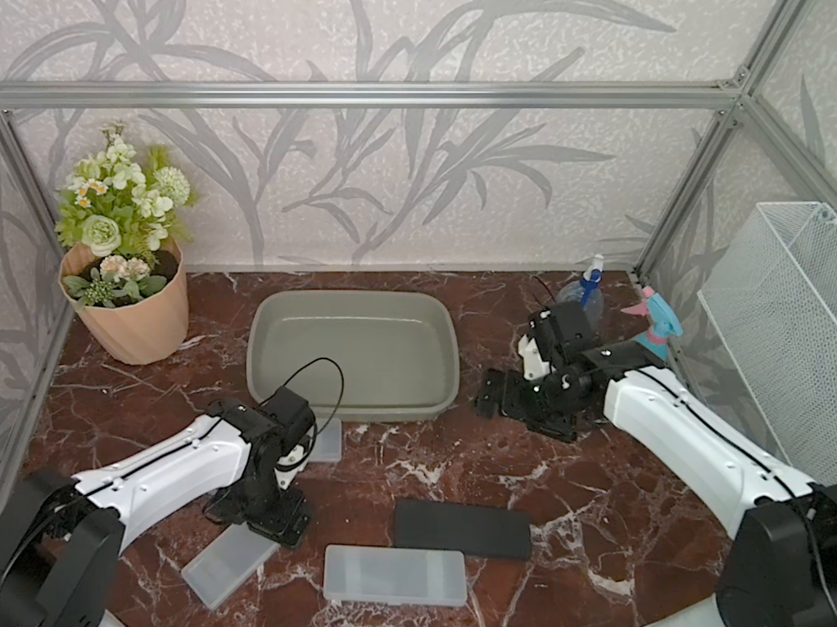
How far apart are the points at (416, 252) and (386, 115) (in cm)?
32.0
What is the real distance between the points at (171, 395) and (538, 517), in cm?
62.8
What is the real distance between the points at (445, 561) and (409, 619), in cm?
9.2
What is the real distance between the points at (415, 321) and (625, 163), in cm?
47.4
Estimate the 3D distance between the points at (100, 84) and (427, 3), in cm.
52.3
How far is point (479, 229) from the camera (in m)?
1.216
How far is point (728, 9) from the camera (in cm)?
88.1
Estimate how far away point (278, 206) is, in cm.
116.1
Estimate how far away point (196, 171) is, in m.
1.097
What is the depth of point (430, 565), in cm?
84.3
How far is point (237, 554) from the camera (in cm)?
85.4
